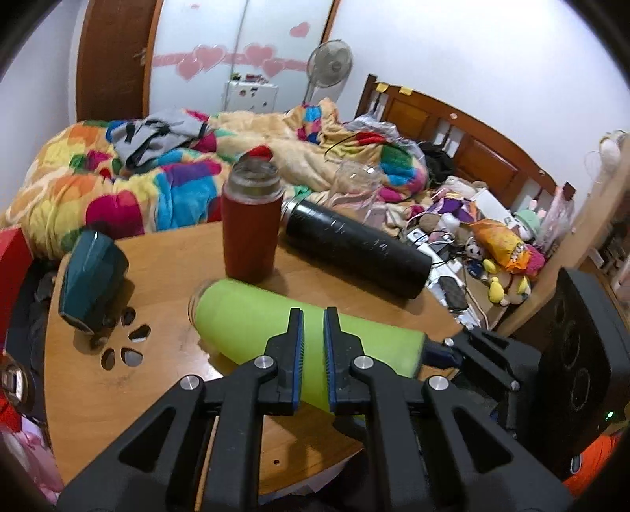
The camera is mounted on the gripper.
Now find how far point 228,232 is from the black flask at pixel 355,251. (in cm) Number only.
14.7
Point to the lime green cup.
252,318
